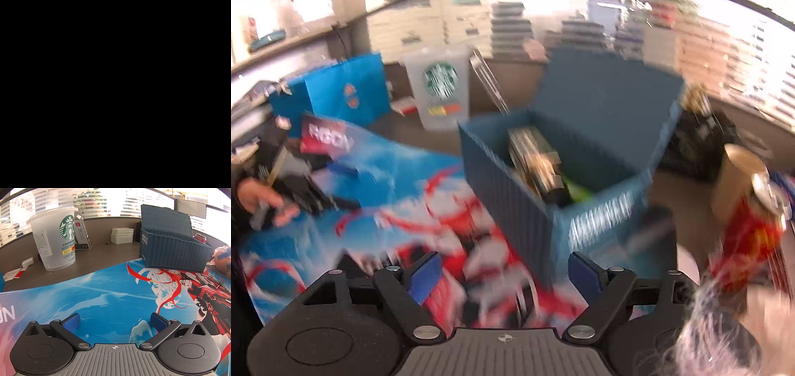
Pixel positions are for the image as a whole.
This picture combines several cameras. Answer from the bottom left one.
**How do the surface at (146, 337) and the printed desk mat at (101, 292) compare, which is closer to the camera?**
The surface at (146, 337)

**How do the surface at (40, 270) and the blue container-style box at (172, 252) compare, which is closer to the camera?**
The blue container-style box at (172, 252)

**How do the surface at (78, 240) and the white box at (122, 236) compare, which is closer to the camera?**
The surface at (78, 240)

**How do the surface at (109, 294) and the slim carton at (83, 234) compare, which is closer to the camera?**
The surface at (109, 294)

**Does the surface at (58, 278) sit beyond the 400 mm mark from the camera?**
No

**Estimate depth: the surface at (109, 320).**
159 mm

